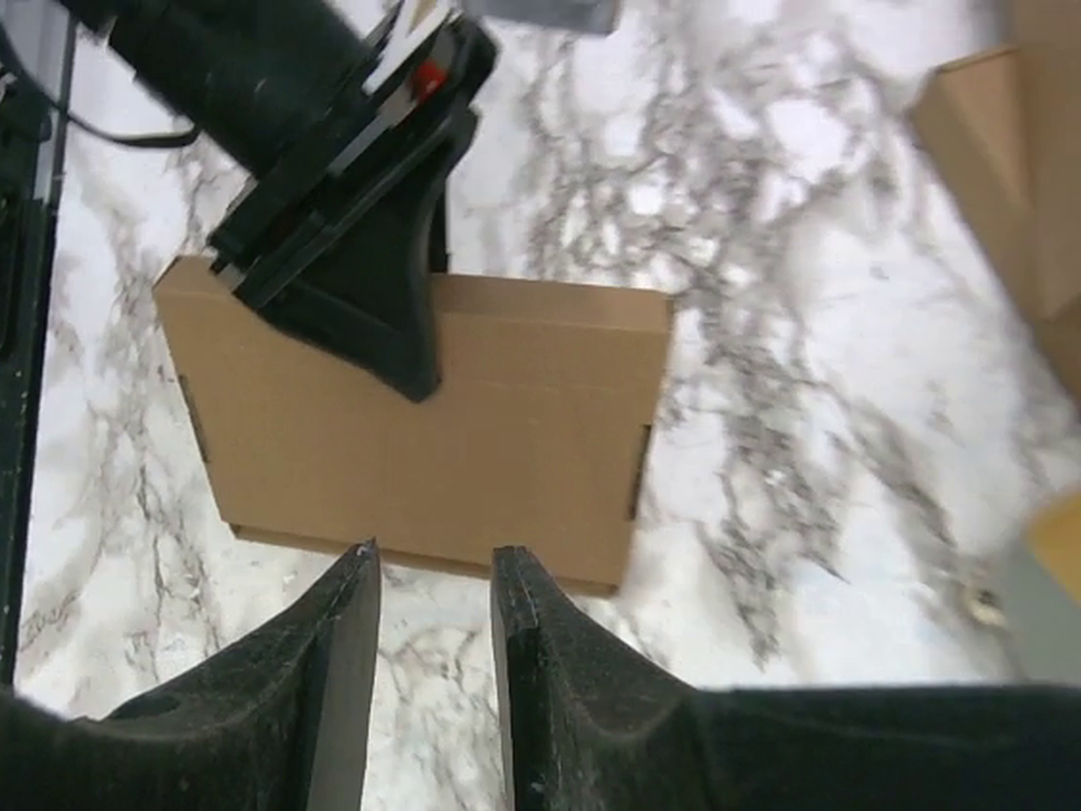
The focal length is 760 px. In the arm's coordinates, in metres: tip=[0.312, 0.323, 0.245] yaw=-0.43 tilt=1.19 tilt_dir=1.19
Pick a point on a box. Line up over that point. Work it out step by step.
Box: at (525, 452)
Where the gripper would land: (501, 643)
Offset right in the picture ≈ 0.015 m
Offset up in the picture ≈ 0.073 m
Picture right, in the arm's axes = (cos(yaw), sin(yaw)) = (cos(-0.43), sin(-0.43)) = (0.909, -0.417)
Picture up, in the arm's axes = (-sin(yaw), cos(yaw)) = (0.417, 0.909)
Move = offset right * picture right + offset up * picture up = 0.015 * (0.909, -0.417) + 0.073 * (0.417, 0.909) = (0.044, 0.060) m
Goal = tip + move = (0.312, 0.323) + (0.044, 0.060) = (0.356, 0.383) m
Length of the move = sqrt(0.044^2 + 0.060^2) = 0.074 m
Lined up before the move (within 0.02 m)? 0.074 >= 0.02, so no
